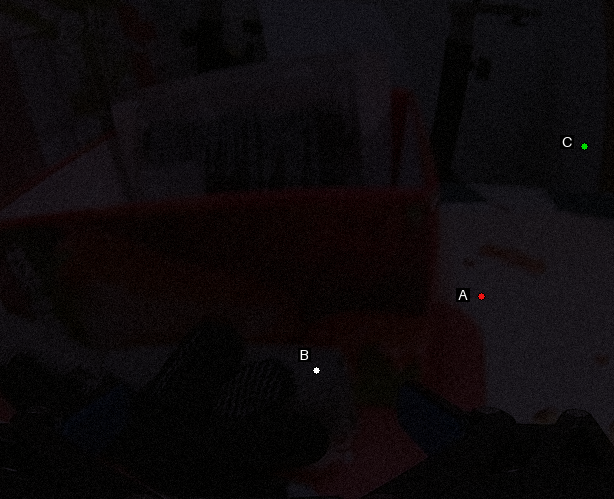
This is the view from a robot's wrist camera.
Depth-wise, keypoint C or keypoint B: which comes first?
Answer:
keypoint B
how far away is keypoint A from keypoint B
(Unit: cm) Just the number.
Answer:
16.6
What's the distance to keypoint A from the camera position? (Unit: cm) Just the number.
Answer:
28.7
